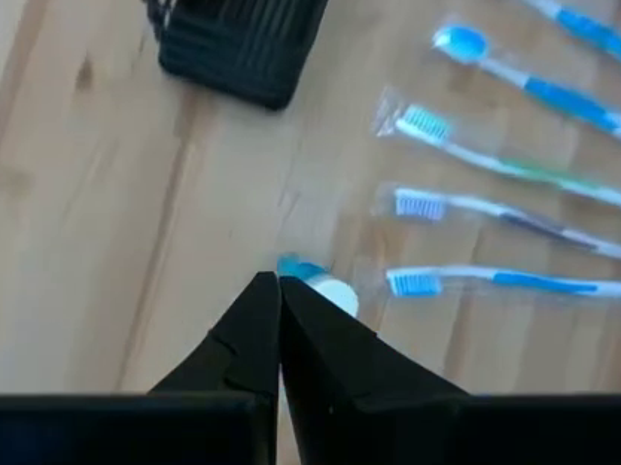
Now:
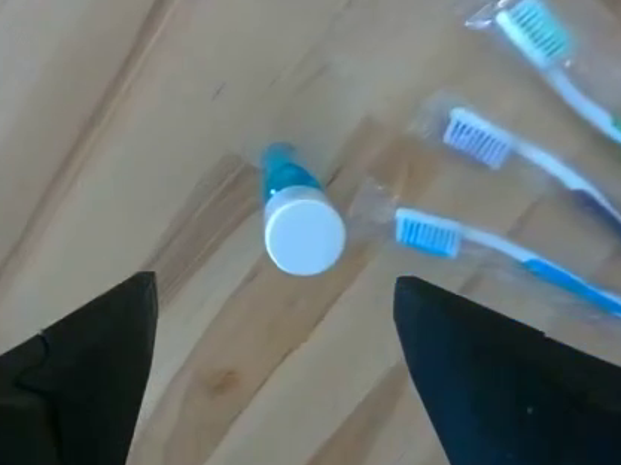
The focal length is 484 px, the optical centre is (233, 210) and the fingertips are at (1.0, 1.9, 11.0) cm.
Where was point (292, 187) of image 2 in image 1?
[313, 275]
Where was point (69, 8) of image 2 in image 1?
[112, 211]
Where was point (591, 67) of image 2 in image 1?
[471, 134]
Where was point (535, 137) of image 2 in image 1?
[457, 190]
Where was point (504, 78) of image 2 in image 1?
[418, 160]
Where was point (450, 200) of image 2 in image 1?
[421, 252]
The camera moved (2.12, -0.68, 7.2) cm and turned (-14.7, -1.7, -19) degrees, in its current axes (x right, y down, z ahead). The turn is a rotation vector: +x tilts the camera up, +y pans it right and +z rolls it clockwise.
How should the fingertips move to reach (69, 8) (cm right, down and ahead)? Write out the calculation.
Match in image 1: (112, 211)
Lens distortion: small
Corrected for the turn = (112, 211) rotated by (14.7, 1.7, 19) degrees = (150, 48)
Disparity in x = 150 - 69 = 81 px
Pixels from centre = 150 - 233 = -83 px
Depth = (focal length · move right - pixels from centre · move ahead) / disparity = (484 · 2.12 - (-83) · 7.2) / 81 = (1026.08 - (-597.6)) / 81 = 1623.68 / 81 = 20.0 cm
Right of the camera = (x - centre x) · depth / focal length = (69 - 233) · 20.0 / 484 = -6.8 cm
Down from the camera = (y - centre y) · depth / focal length = (8 - 210) · 20.0 / 484 = -8.3 cm
Offset = (right, down, depth) - fingertips = (-6.8, -8.3, 20.0) - (1.0, 1.9, 11.0) = (-7.8, -10.2, 9.0) cm
Would closing now pinch that exact spot? no
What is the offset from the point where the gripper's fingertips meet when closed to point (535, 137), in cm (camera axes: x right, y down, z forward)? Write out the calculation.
Match in image 1: (457, 190)
Lens distortion: small
Corrected for the turn = (457, 190) rotated by (14.7, 1.7, 19) degrees = (495, 144)
Disparity in x = 495 - 535 = -40 px
Pixels from centre = 495 - 233 = 262 px
Depth = (focal length · move right - pixels from centre · move ahead) / disparity = (484 · 2.12 - 262 · 7.2) / (-40) = (1026.08 - 1886.4) / (-40) = -860.32 / (-40) = 21.5 cm
Right of the camera ≈ 13.6 cm
Down from the camera ≈ -3.3 cm
Offset = (right, down, depth) - fingertips = (13.6, -3.3, 21.5) - (1.0, 1.9, 11.0) = (12.6, -5.2, 10.5) cm
Would closing now pinch that exact spot? no
